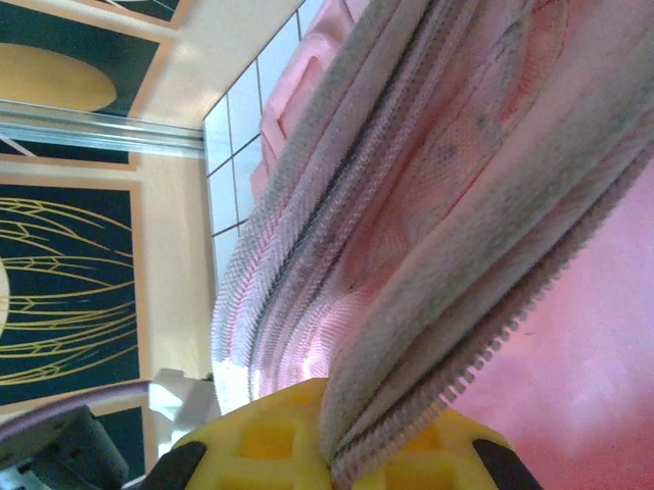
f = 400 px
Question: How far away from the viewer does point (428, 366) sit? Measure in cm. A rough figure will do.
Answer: 6 cm

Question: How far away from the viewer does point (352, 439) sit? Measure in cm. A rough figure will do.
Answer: 6 cm

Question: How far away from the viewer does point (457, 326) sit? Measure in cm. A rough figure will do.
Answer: 6 cm

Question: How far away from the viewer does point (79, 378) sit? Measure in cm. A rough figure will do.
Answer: 59 cm

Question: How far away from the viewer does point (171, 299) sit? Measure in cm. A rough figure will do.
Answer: 68 cm

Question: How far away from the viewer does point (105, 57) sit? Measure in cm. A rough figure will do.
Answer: 49 cm

